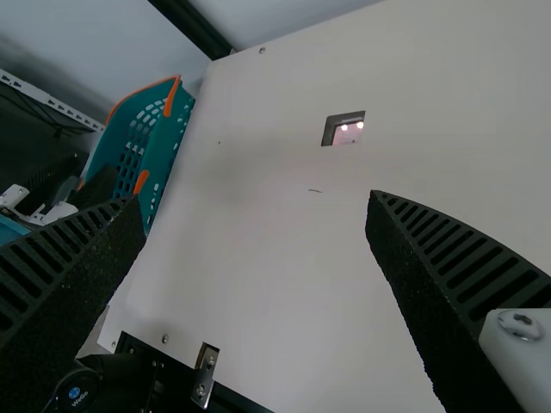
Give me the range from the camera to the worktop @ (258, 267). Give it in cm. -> From where the picture was taken, the worktop @ (258, 267) is about 48.6 cm away.
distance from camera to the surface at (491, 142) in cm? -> The surface at (491, 142) lies at roughly 35.5 cm from the camera.
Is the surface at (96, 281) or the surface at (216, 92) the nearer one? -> Comparing the surface at (96, 281) with the surface at (216, 92), the nearer to the camera is the surface at (96, 281).
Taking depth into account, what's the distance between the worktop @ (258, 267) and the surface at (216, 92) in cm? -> The 3D distance between the worktop @ (258, 267) and the surface at (216, 92) comes to 41.6 cm.
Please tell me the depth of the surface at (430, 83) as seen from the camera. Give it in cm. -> The distance between the lens and the surface at (430, 83) is 42.1 cm.
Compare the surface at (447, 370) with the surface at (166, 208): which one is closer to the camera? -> Of the surface at (447, 370) and the surface at (166, 208), the camera is closer to the surface at (447, 370).
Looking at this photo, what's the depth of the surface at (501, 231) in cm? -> Seen from the camera, the surface at (501, 231) lies at a depth of 32.3 cm.
